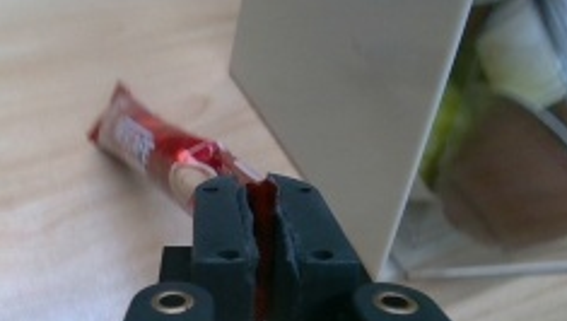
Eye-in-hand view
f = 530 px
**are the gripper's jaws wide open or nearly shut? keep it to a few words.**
nearly shut

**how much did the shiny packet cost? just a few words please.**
can't tell from the photo

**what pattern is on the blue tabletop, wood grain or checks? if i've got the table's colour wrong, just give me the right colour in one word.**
beige

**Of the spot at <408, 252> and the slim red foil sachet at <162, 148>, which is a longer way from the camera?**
the spot at <408, 252>

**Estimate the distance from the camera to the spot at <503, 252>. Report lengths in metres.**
0.168 m

